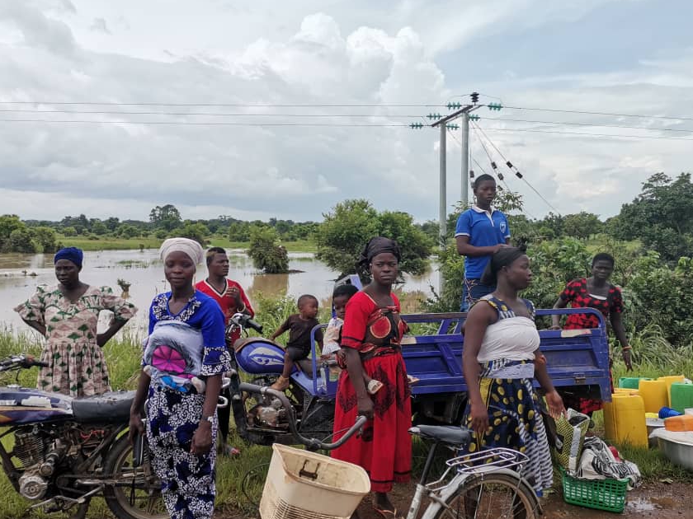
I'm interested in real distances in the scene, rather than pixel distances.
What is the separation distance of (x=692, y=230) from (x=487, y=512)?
26.6 metres

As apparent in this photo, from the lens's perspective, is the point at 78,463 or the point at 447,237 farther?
the point at 447,237

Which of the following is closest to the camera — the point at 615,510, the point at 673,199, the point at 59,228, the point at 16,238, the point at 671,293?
the point at 615,510

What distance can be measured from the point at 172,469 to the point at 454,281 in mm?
7509

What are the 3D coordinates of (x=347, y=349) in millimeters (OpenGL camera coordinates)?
(7, -520, -3241)

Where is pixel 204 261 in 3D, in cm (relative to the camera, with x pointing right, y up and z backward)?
(-77, -1, -304)

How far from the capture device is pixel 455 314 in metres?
4.32

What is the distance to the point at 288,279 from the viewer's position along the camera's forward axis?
1162 inches

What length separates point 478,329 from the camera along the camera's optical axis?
2950 millimetres

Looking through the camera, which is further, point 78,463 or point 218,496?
point 218,496

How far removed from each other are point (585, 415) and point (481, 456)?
1.96m

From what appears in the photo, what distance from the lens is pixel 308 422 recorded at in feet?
13.3

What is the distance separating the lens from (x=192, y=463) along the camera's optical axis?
284 centimetres

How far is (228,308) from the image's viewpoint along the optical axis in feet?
16.1

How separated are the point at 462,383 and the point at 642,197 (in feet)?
89.1

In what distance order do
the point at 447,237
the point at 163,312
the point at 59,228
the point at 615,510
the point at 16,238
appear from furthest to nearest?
the point at 59,228
the point at 16,238
the point at 447,237
the point at 615,510
the point at 163,312

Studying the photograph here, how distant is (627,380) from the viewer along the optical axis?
5899mm

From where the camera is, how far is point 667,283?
9985 mm

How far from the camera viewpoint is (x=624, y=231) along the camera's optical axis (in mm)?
26609

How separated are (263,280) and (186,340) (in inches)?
1001

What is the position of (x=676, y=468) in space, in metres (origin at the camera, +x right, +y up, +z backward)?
(2.60, -1.65, -4.48)

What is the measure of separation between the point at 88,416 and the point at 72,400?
0.14m

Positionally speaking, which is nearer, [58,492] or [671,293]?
[58,492]
